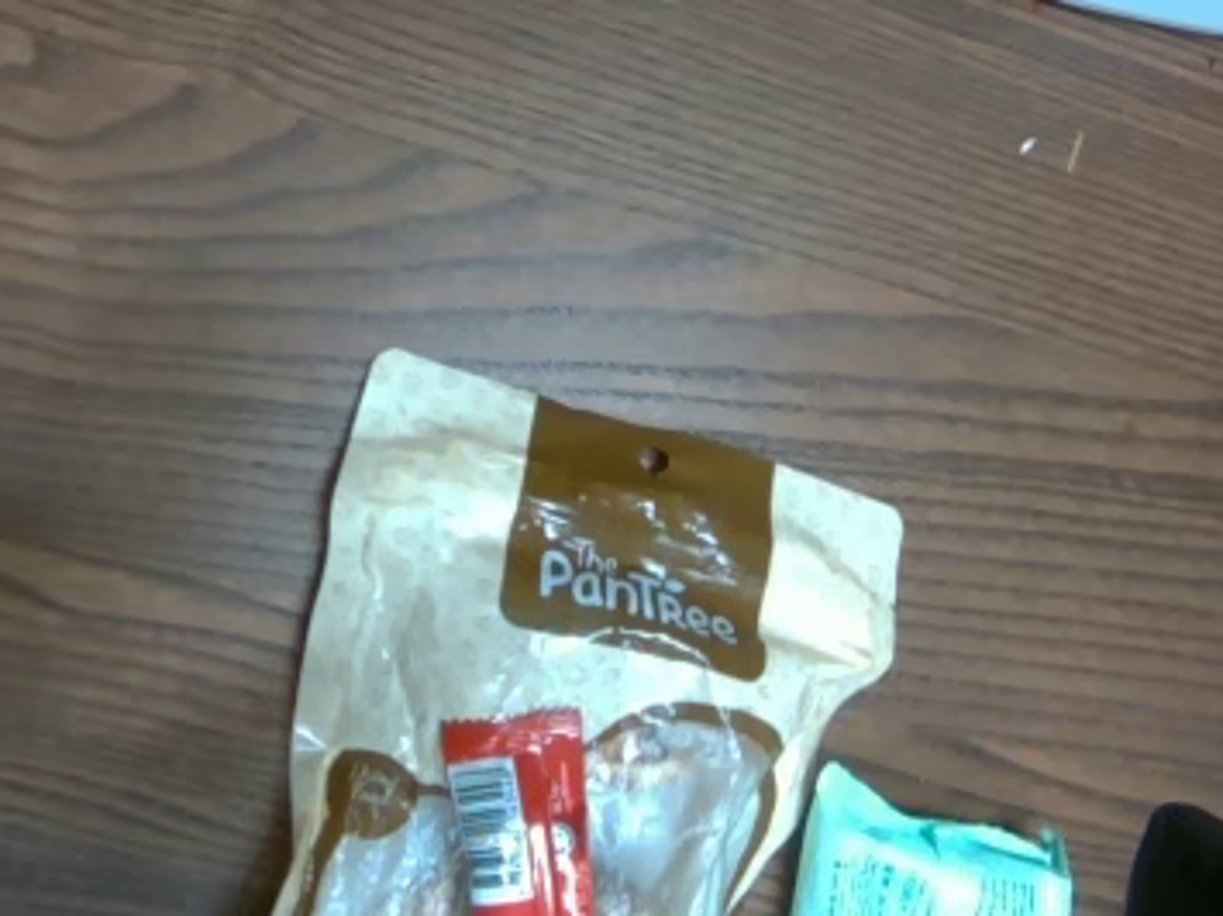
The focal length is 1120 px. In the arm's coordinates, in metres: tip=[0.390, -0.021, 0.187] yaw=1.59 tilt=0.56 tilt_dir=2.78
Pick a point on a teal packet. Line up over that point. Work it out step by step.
Teal packet: at (949, 886)
Going straight down, the gripper lands at: (347, 656)
Error right in the image ≈ 0.028 m
Error up in the image ≈ 0.003 m
Image right, in the arm's axes = (cos(yaw), sin(yaw)) = (cos(1.59), sin(1.59)) = (-0.019, 1.000)
Image up, in the arm's axes = (-sin(yaw), cos(yaw)) = (-1.000, -0.019)
Move = error right × image right + error up × image up = 0.028 × (-0.019, 1.000) + 0.003 × (-1.000, -0.019) = (-0.004, 0.028) m
New position = tip + move = (0.390, -0.021) + (-0.004, 0.028) = (0.386, 0.007) m
Length of the move = √((-0.004)² + 0.028²) = 0.028 m
Already lined up (within 0.02 m)? 0.028 ≥ 0.02, so no
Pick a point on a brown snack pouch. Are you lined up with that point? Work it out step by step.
Brown snack pouch: at (590, 566)
Going straight down, the gripper lands at: (347, 656)
Error right in the image ≈ 0.057 m
Error up in the image ≈ 0.022 m
Image right, in the arm's axes = (cos(yaw), sin(yaw)) = (cos(1.59), sin(1.59)) = (-0.019, 1.000)
Image up, in the arm's axes = (-sin(yaw), cos(yaw)) = (-1.000, -0.019)
Move = error right × image right + error up × image up = 0.057 × (-0.019, 1.000) + 0.022 × (-1.000, -0.019) = (-0.023, 0.057) m
New position = tip + move = (0.390, -0.021) + (-0.023, 0.057) = (0.367, 0.036) m
Length of the move = √((-0.023)² + 0.057²) = 0.061 m
Lined up (within 0.02 m)? 0.061 ≥ 0.02, so no
